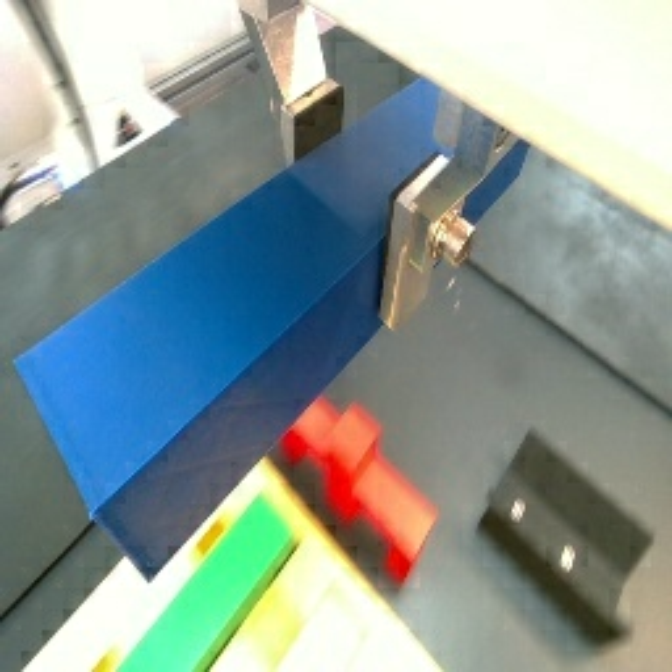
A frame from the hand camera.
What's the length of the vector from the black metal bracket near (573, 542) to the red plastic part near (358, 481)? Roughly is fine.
Roughly 22 centimeters.

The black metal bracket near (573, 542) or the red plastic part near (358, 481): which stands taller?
The red plastic part.

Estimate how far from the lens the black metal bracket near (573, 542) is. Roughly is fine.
Roughly 38 centimeters.

